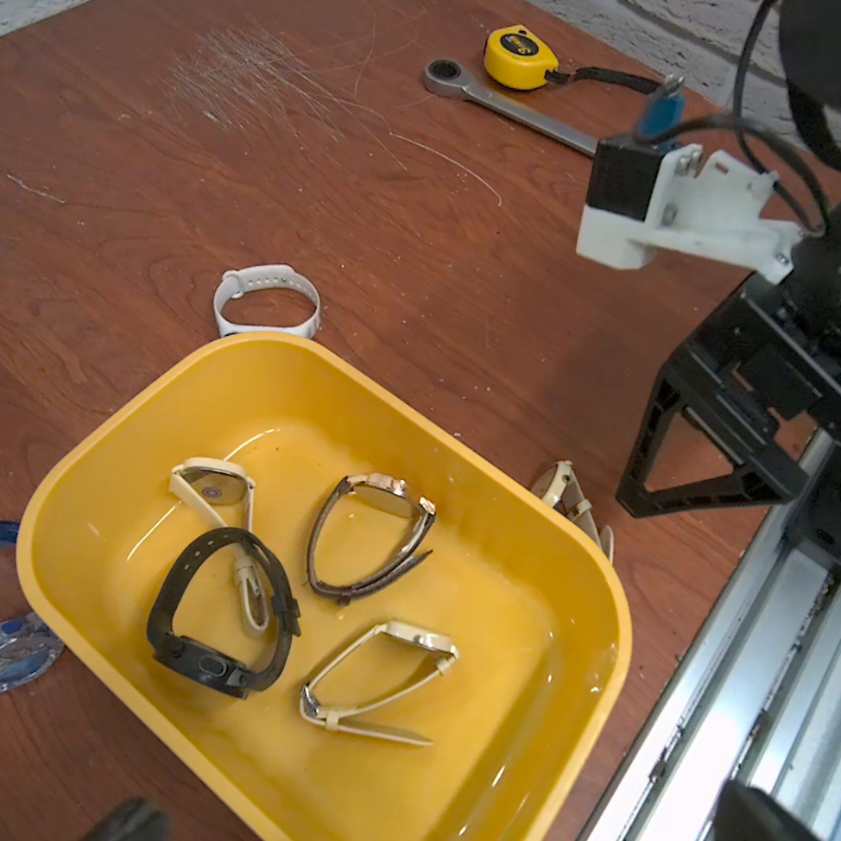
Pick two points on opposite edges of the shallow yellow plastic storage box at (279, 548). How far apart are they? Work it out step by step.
Real size ≈ 24.4 cm
Opposite edges: (128, 404), (555, 813)
Size in the image = sqrt((555 - 128)^2 + (813 - 404)^2) = 591 px
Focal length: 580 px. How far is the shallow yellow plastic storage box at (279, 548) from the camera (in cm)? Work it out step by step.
Depth = focal length * real size / size in the image = 580 * 24.4 / 591 = 23.9 cm
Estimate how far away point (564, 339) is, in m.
0.395
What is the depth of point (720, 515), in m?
0.342
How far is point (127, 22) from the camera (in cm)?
52.6
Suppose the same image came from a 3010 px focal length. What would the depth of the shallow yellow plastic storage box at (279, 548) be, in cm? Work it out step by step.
Depth = focal length * real size / size in the image = 3010 * 24.4 / 591 = 124.3 cm
